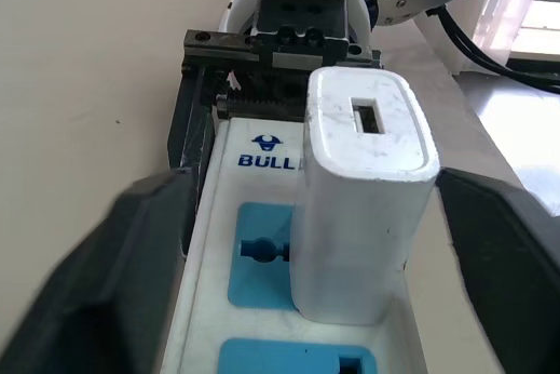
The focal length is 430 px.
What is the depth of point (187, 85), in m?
0.18
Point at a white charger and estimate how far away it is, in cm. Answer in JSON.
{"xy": [370, 160], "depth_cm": 8.6}
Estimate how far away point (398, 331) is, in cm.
10.8
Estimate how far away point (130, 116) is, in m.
0.23
